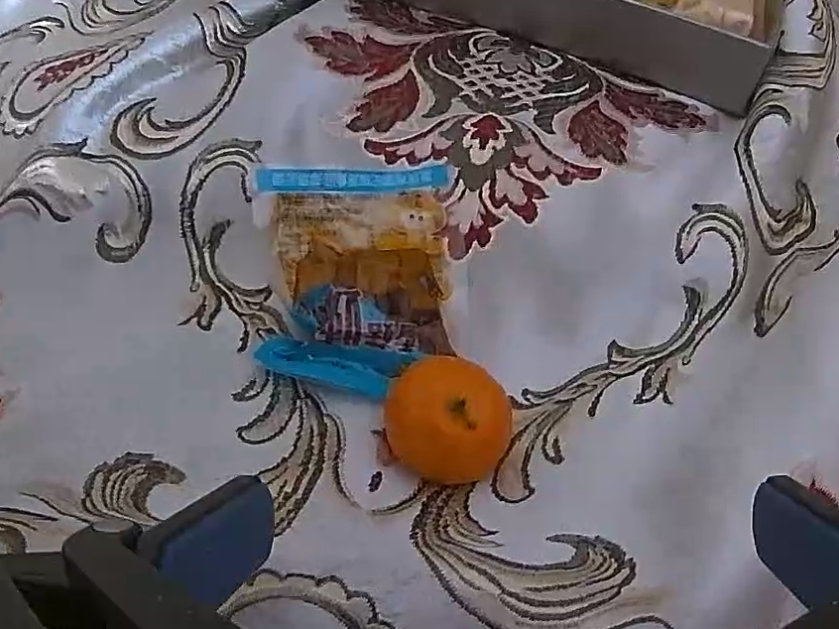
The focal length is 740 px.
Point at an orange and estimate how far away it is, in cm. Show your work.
Location: (446, 415)
Edge pixels: (448, 356), (448, 483)
Apparent size = 483 - 356 = 127 px
Physical size ~ 3.7 cm
Depth = focal length * physical size / apparent size = 740 * 3.7 / 127 = 21.6 cm
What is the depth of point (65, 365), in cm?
21.7
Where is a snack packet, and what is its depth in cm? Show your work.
Location: (358, 240)
Edge pixels: (277, 261), (447, 259)
Apparent size = sqrt((447 - 277)**2 + (261 - 259)**2) = 170 px
Physical size ~ 6.1 cm
Depth = focal length * physical size / apparent size = 740 * 6.1 / 170 = 26.6 cm
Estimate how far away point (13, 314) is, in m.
0.223
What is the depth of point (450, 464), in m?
0.205
